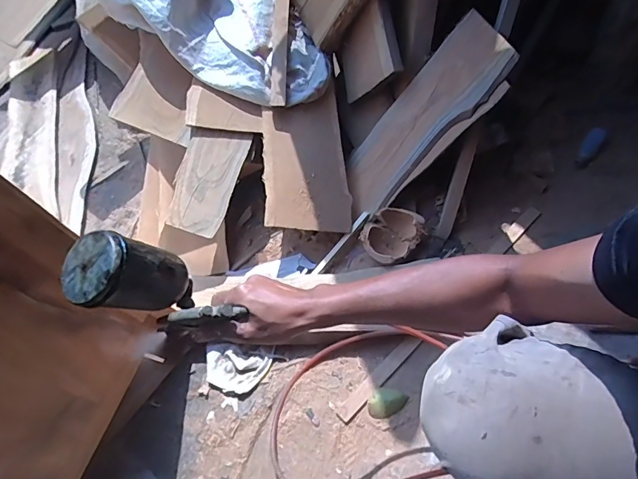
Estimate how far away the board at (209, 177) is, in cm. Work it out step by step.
Edges: (224, 131), (187, 232)
Physical span ≈ 22.6 cm
Apparent span = √((224 − 187)² + (232 − 131)²) = 108 px
Focal length ≈ 420 px
Distance from the camera = focal length × physical span / apparent span = 420 × 22.6 / 108 = 87.9 cm
